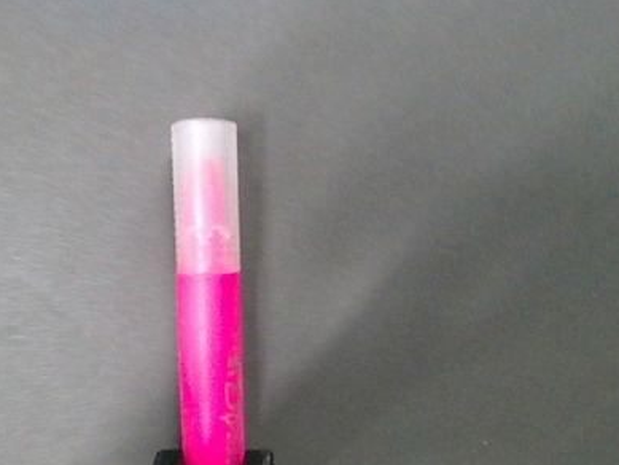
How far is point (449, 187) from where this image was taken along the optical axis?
0.17 meters

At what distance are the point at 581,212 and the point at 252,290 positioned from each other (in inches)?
3.63

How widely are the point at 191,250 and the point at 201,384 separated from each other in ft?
0.10

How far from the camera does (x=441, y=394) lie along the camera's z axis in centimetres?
17.1

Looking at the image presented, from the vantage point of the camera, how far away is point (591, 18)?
0.17 m

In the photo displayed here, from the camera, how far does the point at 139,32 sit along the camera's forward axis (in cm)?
15.7

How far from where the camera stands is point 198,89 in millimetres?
160

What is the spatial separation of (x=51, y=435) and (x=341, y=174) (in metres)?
0.10

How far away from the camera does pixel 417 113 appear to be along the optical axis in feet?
0.55

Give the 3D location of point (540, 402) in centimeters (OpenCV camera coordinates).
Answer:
(6.4, 4.8, 17.5)

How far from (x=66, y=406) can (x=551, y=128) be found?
150 millimetres

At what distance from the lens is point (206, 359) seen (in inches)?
5.45

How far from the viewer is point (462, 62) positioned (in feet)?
0.56

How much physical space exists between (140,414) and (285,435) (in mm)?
40

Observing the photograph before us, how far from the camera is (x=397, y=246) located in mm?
168

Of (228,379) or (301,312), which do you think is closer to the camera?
(228,379)

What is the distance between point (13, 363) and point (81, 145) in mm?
60

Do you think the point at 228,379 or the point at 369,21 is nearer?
the point at 228,379

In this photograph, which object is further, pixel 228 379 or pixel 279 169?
pixel 279 169

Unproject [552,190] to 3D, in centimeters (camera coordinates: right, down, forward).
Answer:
(6.5, -1.1, 17.4)

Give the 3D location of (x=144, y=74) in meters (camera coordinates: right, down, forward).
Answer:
(-0.042, -0.040, 0.158)
